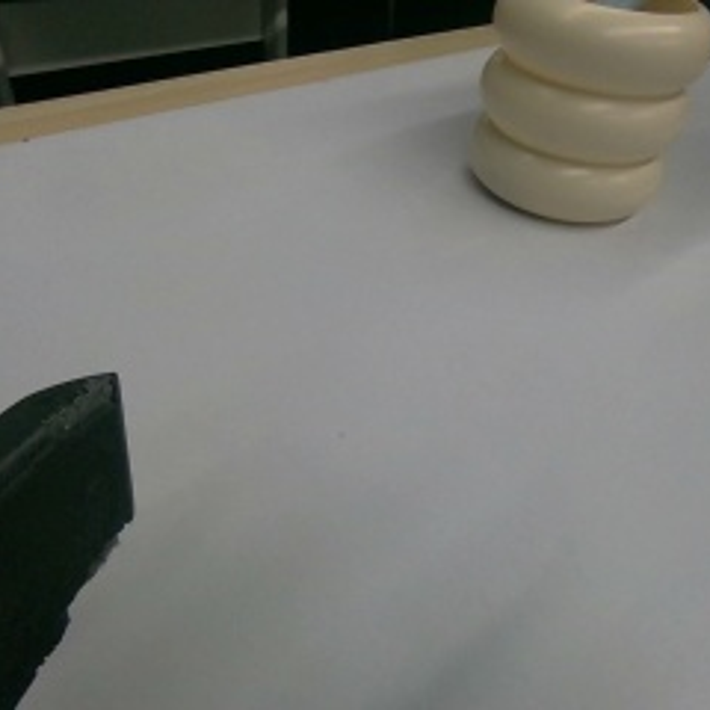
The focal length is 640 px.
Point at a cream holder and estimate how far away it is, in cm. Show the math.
Location: (596, 66)
Opposite edges: (484, 88), (682, 120)
Apparent span = √((682 − 484)² + (120 − 88)²) = 201 px
Real span ≈ 9.4 cm
Depth = focal length × real span / apparent span = 640 × 9.4 / 201 = 29.9 cm
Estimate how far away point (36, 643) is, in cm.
6.7
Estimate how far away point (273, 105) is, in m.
0.398
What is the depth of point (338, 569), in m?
0.175
